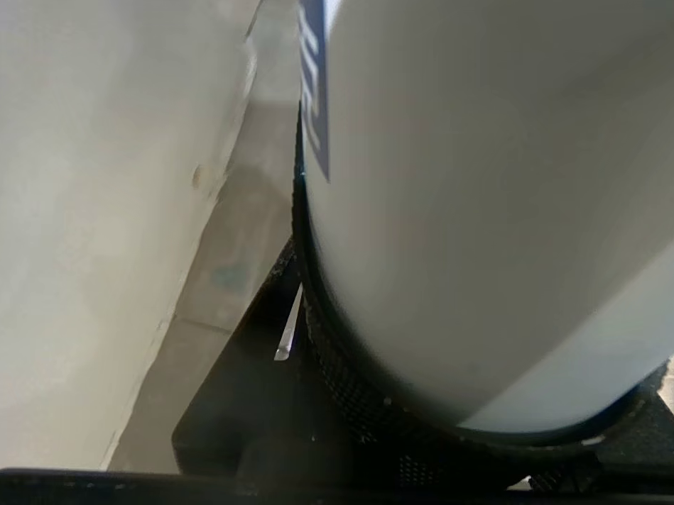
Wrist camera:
Which is the closer of the two, point column 202, row 214 or point column 147, row 257?
point column 147, row 257
closest to cam between point column 113, row 196 and point column 203, row 293?
point column 113, row 196
Estimate how far from the lens point column 268, row 173 is.
36.6 centimetres
Checking: how far is point column 121, row 303 from my camera right now?
28.3 centimetres
Depth estimate for point column 195, row 368, please.
34.0 centimetres
Compute the norm of the vector from point column 147, row 257 to point column 195, row 368.
9.4 centimetres
